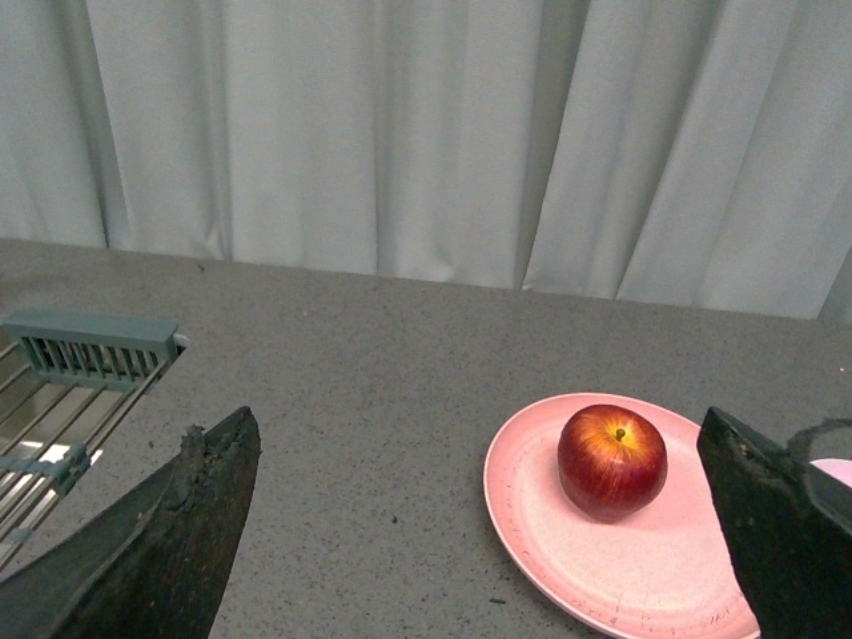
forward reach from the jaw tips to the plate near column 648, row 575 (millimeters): 157
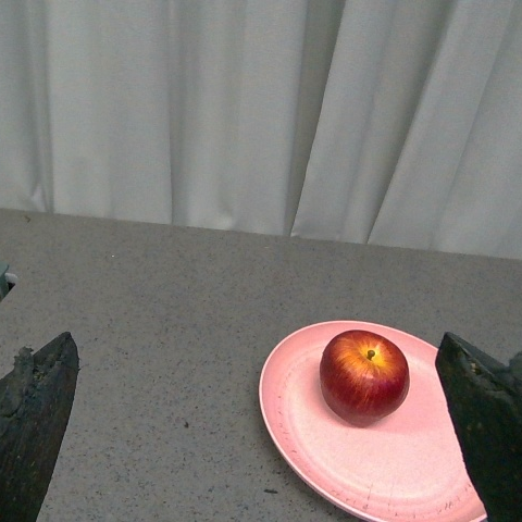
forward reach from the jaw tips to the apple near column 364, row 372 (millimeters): 200
